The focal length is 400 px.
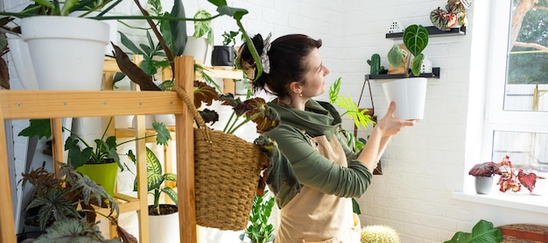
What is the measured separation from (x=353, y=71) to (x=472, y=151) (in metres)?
0.91

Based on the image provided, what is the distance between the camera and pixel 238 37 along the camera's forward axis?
6.93ft

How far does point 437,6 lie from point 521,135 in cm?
93

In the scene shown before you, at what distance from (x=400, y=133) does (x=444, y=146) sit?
0.28 metres

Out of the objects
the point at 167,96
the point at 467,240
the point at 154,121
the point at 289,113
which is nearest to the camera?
the point at 167,96

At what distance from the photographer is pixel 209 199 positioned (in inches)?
28.0

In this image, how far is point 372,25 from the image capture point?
2684 mm

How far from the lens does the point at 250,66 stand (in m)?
1.24

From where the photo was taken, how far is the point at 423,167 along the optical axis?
255cm

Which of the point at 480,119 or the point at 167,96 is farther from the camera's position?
the point at 480,119

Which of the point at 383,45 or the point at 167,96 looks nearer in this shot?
the point at 167,96

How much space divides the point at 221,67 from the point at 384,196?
1552mm

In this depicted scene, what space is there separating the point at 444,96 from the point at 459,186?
0.55 metres

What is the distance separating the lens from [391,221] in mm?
2691

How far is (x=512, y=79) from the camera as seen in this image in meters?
2.45

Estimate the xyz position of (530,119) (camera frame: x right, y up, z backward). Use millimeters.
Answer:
(1506, 10, -2373)

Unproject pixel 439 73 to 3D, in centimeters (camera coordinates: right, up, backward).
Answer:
(101, 29, -245)

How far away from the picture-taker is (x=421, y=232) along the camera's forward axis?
101 inches

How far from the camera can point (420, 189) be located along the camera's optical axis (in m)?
2.57

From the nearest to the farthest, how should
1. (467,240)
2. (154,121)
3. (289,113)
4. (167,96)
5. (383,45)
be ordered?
(167,96), (289,113), (154,121), (467,240), (383,45)

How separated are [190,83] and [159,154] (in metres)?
1.20

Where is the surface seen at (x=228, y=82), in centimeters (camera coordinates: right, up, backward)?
(-23, 19, -204)

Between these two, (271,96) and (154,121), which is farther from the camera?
(271,96)
